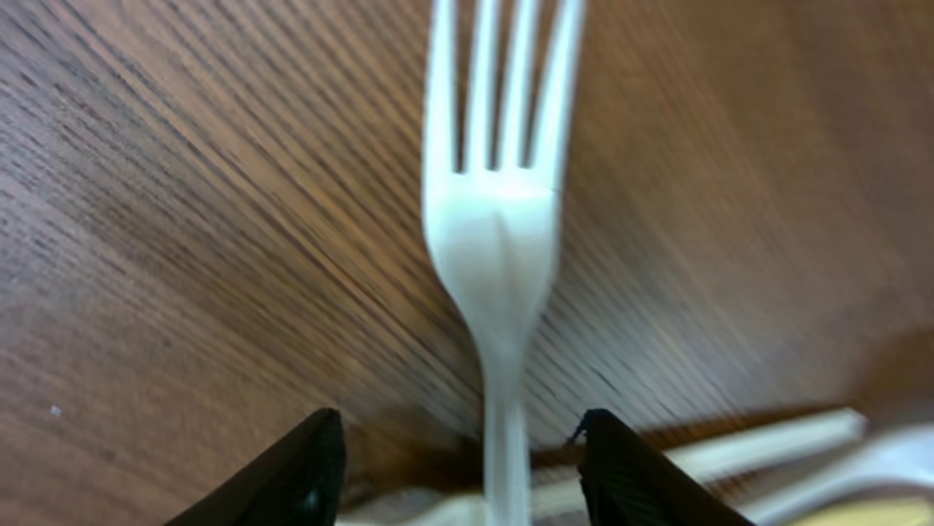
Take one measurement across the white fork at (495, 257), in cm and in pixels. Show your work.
Actual span ≈ 2.4 cm
Edge pixels: (429, 251), (554, 264)
Span in the image = √((554 − 429)² + (264 − 251)²) = 126 px
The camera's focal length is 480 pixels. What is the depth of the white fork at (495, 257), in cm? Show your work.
Distance = focal length × actual span ÷ span in the image = 480 × 2.4 ÷ 126 = 9.1 cm
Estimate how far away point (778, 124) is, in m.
0.10
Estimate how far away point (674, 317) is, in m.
0.11
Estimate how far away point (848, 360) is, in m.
0.13
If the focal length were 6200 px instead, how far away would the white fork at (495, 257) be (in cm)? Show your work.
Distance = focal length × actual span ÷ span in the image = 6200 × 2.4 ÷ 126 = 118.1 cm
